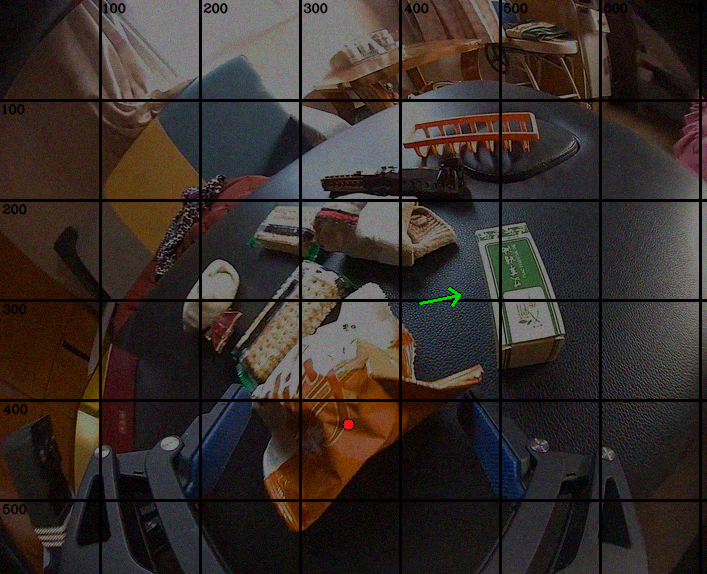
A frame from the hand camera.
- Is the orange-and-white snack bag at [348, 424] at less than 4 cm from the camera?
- nope
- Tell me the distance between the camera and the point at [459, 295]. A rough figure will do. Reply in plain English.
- From the lens, the point at [459, 295] is about 16 cm away.
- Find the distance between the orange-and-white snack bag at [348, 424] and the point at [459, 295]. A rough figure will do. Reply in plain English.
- The straight-line distance between the orange-and-white snack bag at [348, 424] and the point at [459, 295] is 11 cm.
